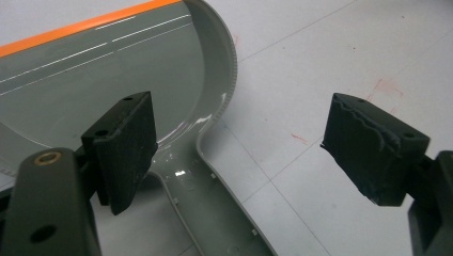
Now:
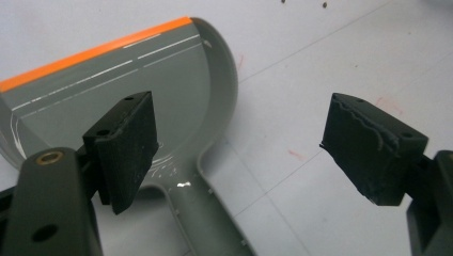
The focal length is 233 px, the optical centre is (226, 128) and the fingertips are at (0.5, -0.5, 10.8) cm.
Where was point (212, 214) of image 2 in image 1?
[215, 203]
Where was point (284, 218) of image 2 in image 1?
[291, 206]
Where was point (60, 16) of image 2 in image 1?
out of view
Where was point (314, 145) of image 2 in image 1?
[318, 129]
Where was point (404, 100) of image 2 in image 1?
[403, 82]
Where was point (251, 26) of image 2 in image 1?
[245, 6]
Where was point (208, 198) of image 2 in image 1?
[210, 186]
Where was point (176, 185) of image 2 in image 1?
[174, 173]
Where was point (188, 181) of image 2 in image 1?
[187, 168]
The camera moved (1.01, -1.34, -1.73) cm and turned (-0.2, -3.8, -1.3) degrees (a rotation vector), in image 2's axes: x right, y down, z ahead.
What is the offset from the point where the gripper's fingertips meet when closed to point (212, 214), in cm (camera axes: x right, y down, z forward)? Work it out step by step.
Same point in image 1: (215, 203)
Lens distortion: small
Corrected for the turn = (215, 203) rotated by (0.2, 3.8, 1.3) degrees = (229, 202)
Parallax in x = 229 - 212 = 17 px
Pixels from centre = 229 - 226 = 3 px
Depth = (focal length * move right - pixels from centre * move ahead) / parallax = (233 * 1.01 - 3 * (-1.73)) / 17 = (235.33 - (-5.19)) / 17 = 240.52 / 17 = 14.1 cm
Right of the camera = (x - centre x) * depth / focal length = (212 - 226) * 14.1 / 233 = -0.8 cm
Down from the camera = (y - centre y) * depth / focal length = (214 - 128) * 14.1 / 233 = 5.2 cm
Offset = (right, down, depth) - fingertips = (-0.8, 5.2, 14.1) - (0.5, -0.5, 10.8) = (-1.3, 5.7, 3.3) cm
Would closing now pinch that exact spot? no
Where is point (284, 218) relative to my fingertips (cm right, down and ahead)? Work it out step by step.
Same point in image 1: (291, 206)
Lens distortion: small
Corrected for the turn = (291, 206) rotated by (0.2, 3.8, 1.3) degrees = (306, 208)
Parallax in x = 306 - 284 = 22 px
Pixels from centre = 306 - 226 = 80 px
Depth = (focal length * move right - pixels from centre * move ahead) / parallax = (233 * 1.01 - 80 * (-1.73)) / 22 = (235.33 - (-138.4)) / 22 = 373.73 / 22 = 17.0 cm
Right of the camera = (x - centre x) * depth / focal length = (284 - 226) * 17.0 / 233 = 4.2 cm
Down from the camera = (y - centre y) * depth / focal length = (218 - 128) * 17.0 / 233 = 6.6 cm
Offset = (right, down, depth) - fingertips = (4.2, 6.6, 17.0) - (0.5, -0.5, 10.8) = (3.7, 7.1, 6.2) cm
Would closing now pinch that exact spot? no
